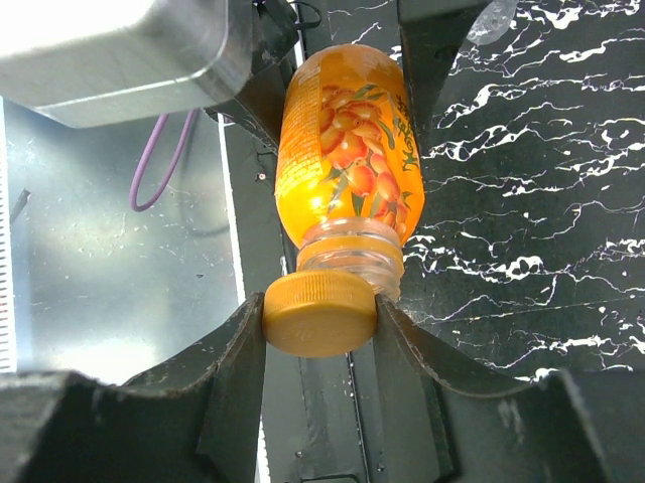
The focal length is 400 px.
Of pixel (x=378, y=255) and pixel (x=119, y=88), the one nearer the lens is pixel (x=119, y=88).
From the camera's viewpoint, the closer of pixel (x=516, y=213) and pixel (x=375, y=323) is pixel (x=375, y=323).
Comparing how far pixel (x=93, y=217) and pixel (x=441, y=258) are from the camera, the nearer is pixel (x=441, y=258).
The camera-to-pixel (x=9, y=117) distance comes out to 23.4 inches.
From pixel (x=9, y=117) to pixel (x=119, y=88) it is 28.2 inches.
